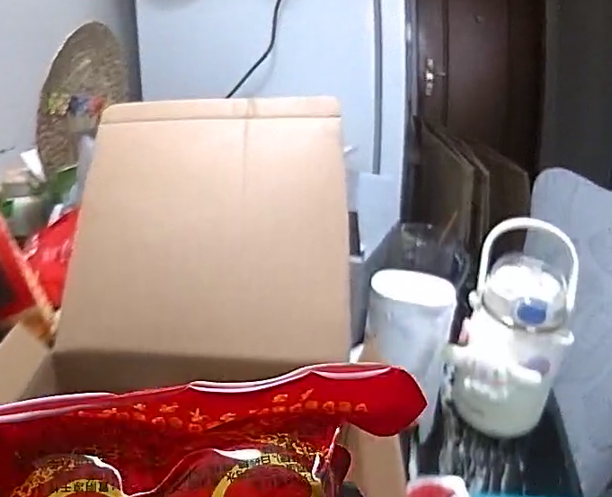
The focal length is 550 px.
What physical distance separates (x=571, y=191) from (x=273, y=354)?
59.7 centimetres

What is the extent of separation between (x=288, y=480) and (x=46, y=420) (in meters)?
0.043

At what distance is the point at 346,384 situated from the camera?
97mm

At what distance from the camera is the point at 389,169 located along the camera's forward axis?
103.2cm

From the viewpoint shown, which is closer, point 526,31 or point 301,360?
point 301,360

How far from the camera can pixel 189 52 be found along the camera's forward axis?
998 millimetres

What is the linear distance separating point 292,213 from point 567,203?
52.4 centimetres

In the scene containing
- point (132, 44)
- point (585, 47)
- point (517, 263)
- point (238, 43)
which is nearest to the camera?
point (517, 263)

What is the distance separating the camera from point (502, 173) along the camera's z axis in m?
1.251

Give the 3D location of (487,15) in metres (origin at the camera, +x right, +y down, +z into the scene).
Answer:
(1.324, -1.604, 3.458)

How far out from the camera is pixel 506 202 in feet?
4.006

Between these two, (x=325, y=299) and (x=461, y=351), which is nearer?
(x=325, y=299)

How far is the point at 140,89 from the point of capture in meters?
1.094

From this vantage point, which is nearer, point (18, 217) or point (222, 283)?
point (222, 283)

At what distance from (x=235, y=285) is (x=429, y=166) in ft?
3.458

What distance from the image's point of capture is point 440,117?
3.787m

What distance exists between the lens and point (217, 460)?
0.284ft

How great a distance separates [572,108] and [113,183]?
134.12 inches

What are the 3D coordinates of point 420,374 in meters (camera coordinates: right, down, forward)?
(0.104, 0.106, 0.475)

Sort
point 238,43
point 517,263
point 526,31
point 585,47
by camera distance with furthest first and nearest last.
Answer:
point 526,31 > point 585,47 > point 238,43 > point 517,263

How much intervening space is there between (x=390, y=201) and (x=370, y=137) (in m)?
0.287

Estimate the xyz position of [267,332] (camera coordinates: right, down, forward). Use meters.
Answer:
(-0.029, 0.063, 0.409)

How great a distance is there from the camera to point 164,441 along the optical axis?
3.48 inches
